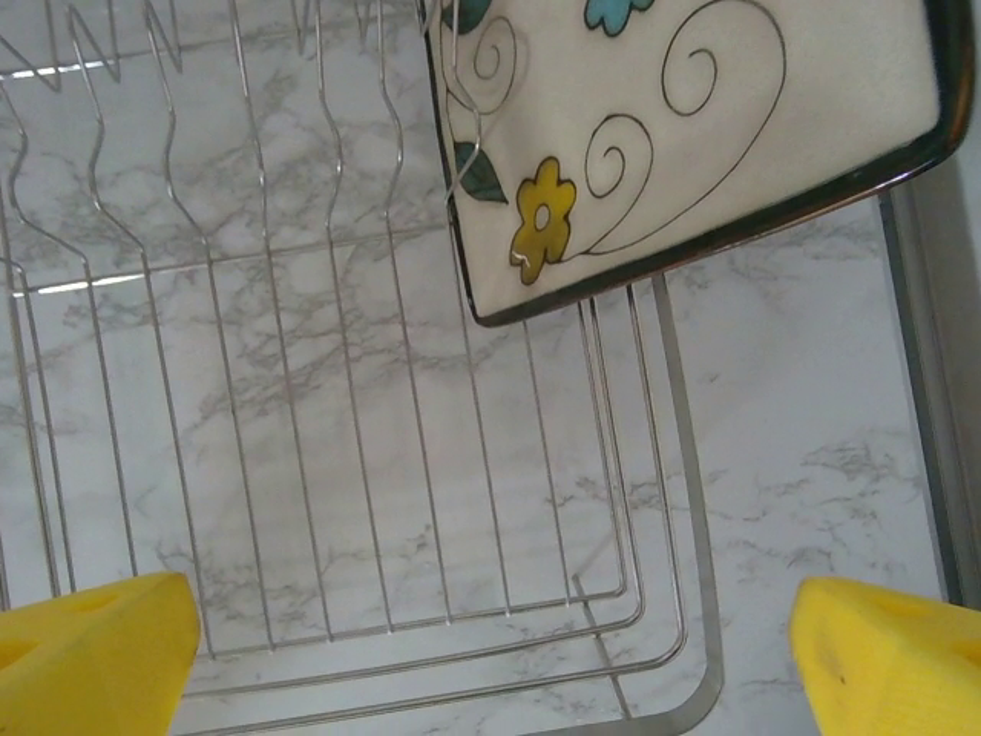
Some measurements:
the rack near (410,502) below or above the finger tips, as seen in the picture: Above.
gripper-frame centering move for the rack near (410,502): Left by 4.6 centimeters, then down by 12.5 centimeters.
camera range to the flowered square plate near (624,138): 19.3 centimeters.
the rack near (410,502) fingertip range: 23.6 centimeters.
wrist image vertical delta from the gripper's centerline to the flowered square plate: Up by 6.0 centimeters.
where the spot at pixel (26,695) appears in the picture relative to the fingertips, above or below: Below.
